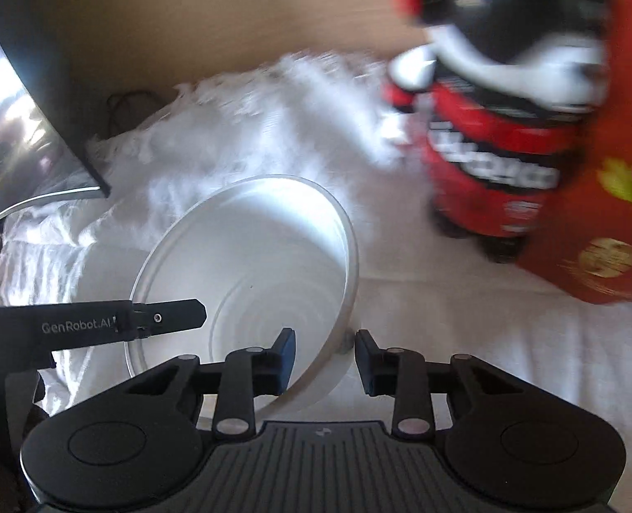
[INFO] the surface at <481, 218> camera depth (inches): 6.8
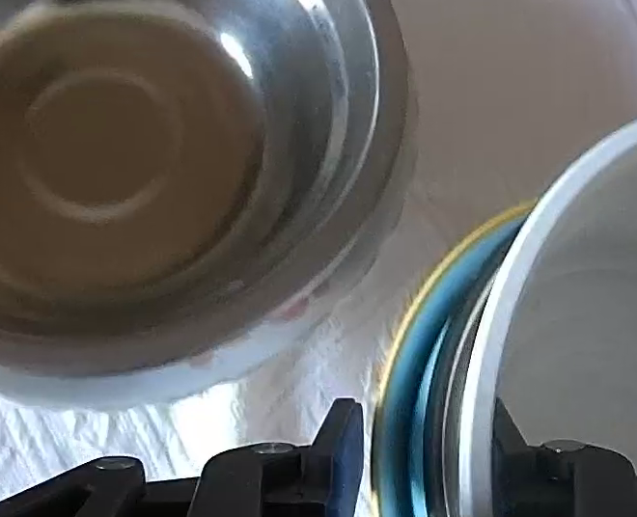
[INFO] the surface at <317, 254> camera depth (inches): 6.9
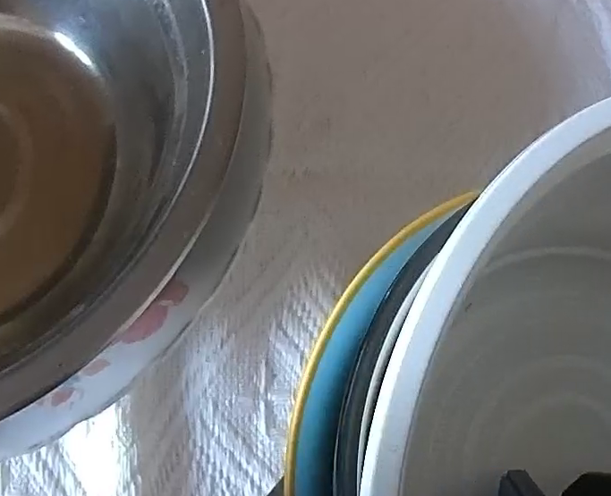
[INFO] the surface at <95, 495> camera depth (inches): 6.8
